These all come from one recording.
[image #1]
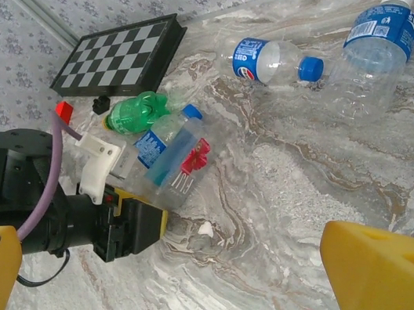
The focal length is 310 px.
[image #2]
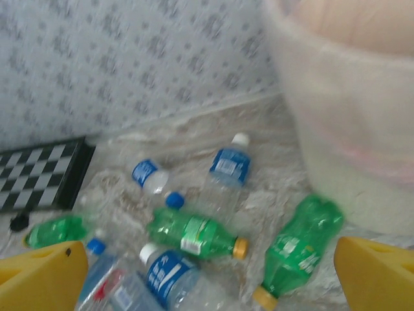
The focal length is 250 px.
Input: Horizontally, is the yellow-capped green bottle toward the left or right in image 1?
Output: left
